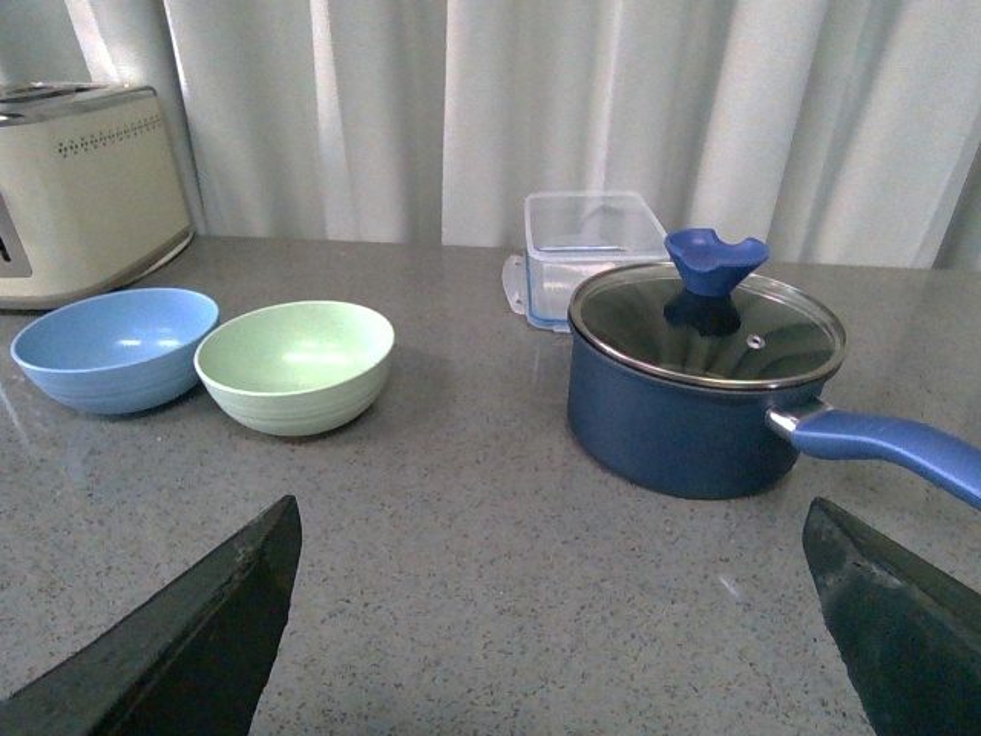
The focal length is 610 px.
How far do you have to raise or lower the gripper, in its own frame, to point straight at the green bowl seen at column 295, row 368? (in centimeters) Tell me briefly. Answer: The gripper should go 16.7 centimetres down.
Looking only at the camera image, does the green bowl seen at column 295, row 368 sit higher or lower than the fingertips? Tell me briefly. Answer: The green bowl seen at column 295, row 368 is higher in the camera image.
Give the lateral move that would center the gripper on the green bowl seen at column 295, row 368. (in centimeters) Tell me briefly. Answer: 16.5 centimetres to the left.
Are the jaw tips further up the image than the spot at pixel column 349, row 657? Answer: Yes.
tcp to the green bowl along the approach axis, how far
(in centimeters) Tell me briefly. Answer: That'd be 34.4 centimetres.
